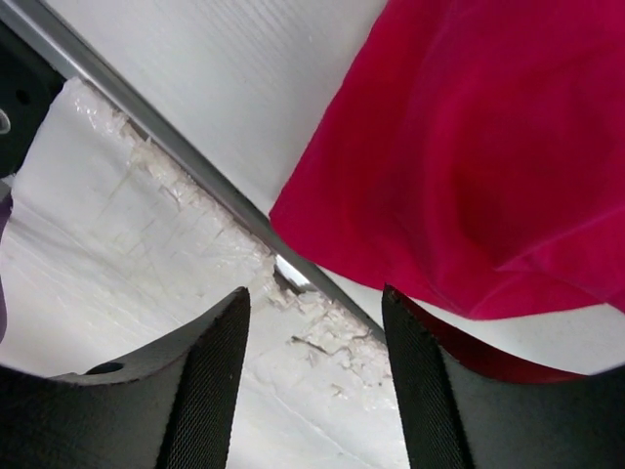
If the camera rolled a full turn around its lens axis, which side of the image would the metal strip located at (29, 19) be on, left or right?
Left.
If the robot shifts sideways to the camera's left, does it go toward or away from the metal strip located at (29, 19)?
Toward.
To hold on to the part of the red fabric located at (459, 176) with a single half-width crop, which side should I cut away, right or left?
Left.
